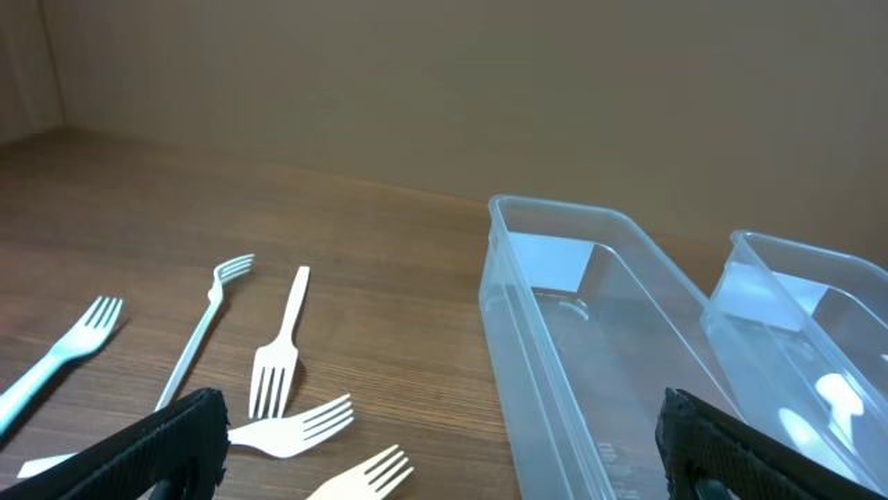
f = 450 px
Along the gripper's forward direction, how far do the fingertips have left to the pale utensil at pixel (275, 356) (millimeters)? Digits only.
180
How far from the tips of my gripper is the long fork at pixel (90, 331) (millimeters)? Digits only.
327
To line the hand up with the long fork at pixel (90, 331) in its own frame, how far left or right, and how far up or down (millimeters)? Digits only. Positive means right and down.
-246, 114
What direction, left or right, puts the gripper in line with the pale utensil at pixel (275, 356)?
left
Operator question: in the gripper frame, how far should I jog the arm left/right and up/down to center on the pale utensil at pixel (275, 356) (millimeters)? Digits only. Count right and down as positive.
-119, 133
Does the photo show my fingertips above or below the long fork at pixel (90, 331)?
below
